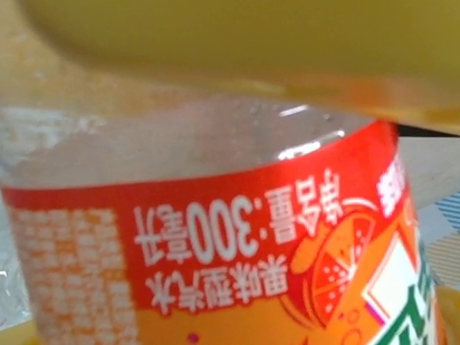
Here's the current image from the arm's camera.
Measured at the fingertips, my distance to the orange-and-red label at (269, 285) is 46 millimetres.
